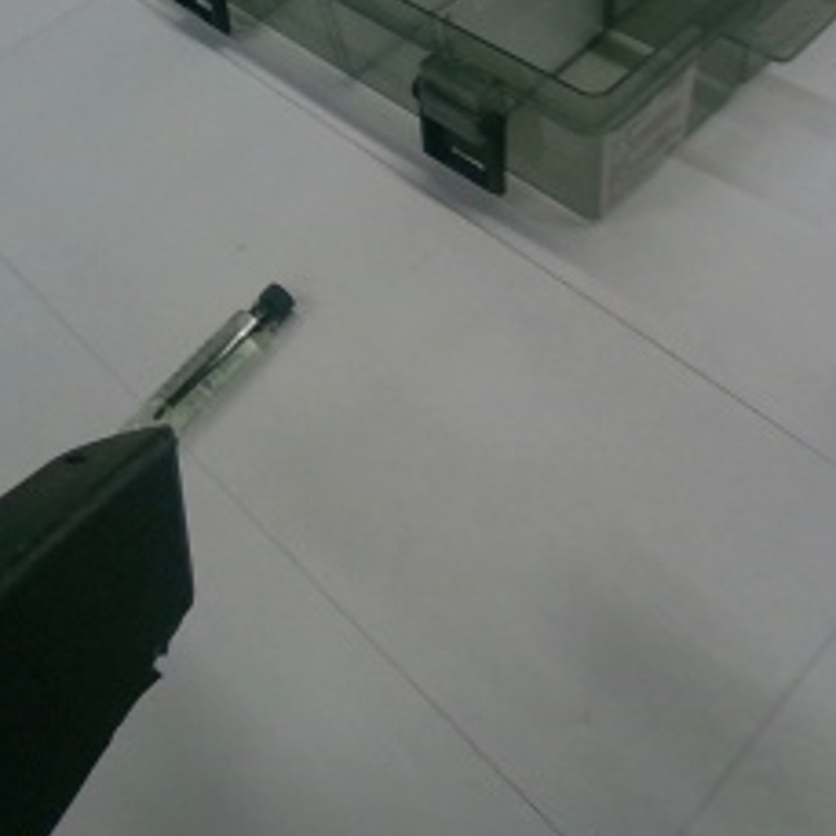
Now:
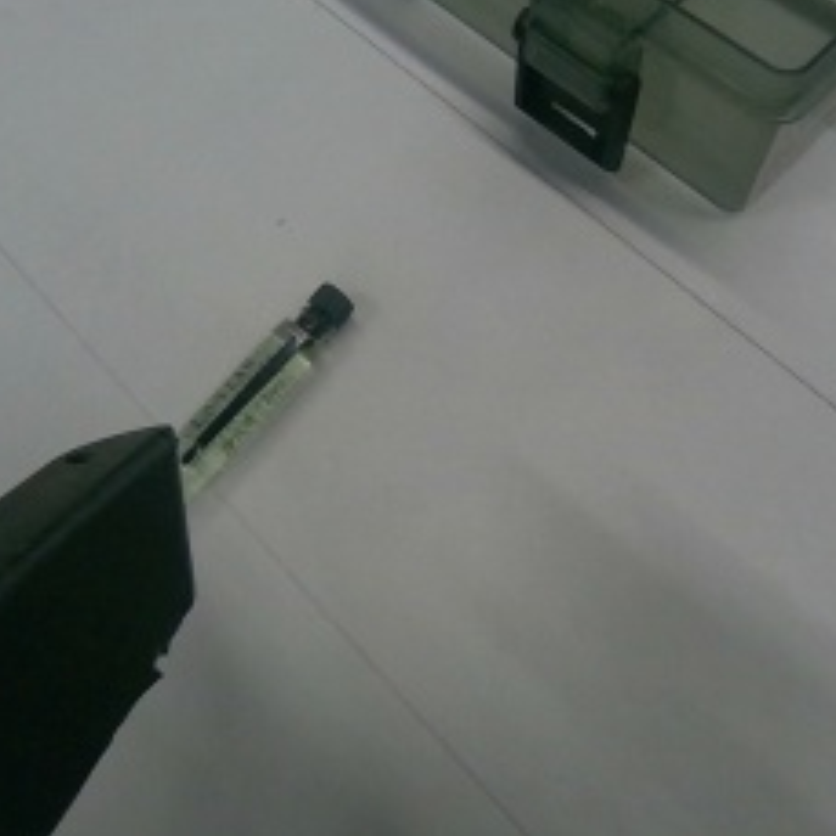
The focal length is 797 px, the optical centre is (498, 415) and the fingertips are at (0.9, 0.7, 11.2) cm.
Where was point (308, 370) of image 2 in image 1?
[256, 350]
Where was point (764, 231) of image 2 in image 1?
[622, 234]
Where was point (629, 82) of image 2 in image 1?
[495, 120]
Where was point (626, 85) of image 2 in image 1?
[493, 123]
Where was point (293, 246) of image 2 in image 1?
[250, 264]
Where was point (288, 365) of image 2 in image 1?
[240, 347]
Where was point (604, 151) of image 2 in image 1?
[488, 178]
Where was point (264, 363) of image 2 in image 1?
[222, 345]
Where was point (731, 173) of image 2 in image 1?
[585, 187]
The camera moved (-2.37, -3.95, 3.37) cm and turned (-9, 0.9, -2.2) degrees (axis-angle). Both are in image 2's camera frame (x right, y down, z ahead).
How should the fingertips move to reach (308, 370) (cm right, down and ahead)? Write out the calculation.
Match in image 1: (256, 350)
Lens distortion: small
Without the rotation = (256, 350) rotated by (9, -0.9, 2.2) degrees = (241, 211)
Disparity in y = 211 - 370 = -159 px
Pixels from centre = 211 - 415 = -204 px
Depth = (focal length * move down - pixels from centre * move ahead) / disparity = (797 * (-3.95) - (-204) * 3.37) / (-159) = (-3148.15 - (-687.48)) / (-159) = -2460.67 / (-159) = 15.5 cm
Right of the camera = (x - centre x) * depth / focal length = (308 - 498) * 15.5 / 797 = -3.7 cm
Down from the camera = (y - centre y) * depth / focal length = (370 - 415) * 15.5 / 797 = -0.9 cm
Offset = (right, down, depth) - fingertips = (-3.7, -0.9, 15.5) - (0.9, 0.7, 11.2) = (-4.6, -1.6, 4.3) cm
Between the fingers? no
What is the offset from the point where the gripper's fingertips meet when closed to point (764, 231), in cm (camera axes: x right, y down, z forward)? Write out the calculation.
Match in image 1: (622, 234)
Lens distortion: small
Without the rotation = (622, 234) rotated by (9, -0.9, 2.2) degrees = (625, 102)
Disparity in x = 625 - 764 = -139 px
Pixels from centre = 625 - 498 = 127 px
Depth = (focal length * move right - pixels from centre * move ahead) / disparity = (797 * (-2.37) - 127 * 3.37) / (-139) = (-1888.89 - 427.99) / (-139) = -2316.88 / (-139) = 16.7 cm
Right of the camera = (x - centre x) * depth / focal length = (764 - 498) * 16.7 / 797 = 5.6 cm
Down from the camera = (y - centre y) * depth / focal length = (231 - 415) * 16.7 / 797 = -3.9 cm
Offset = (right, down, depth) - fingertips = (5.6, -3.9, 16.7) - (0.9, 0.7, 11.2) = (4.7, -4.6, 5.5) cm
Between the fingers? no
